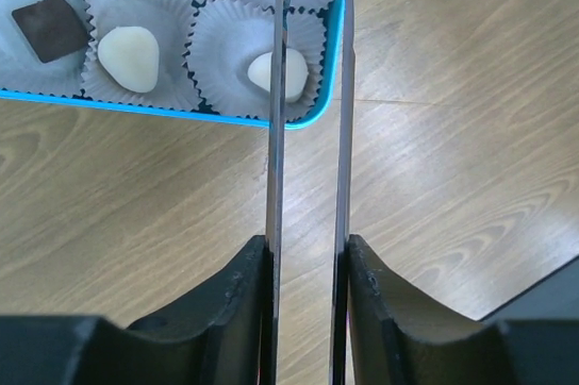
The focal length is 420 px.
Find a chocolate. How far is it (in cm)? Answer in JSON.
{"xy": [50, 24], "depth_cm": 21.3}
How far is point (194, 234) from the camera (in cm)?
28.0
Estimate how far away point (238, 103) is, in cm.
25.6
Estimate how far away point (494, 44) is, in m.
0.295
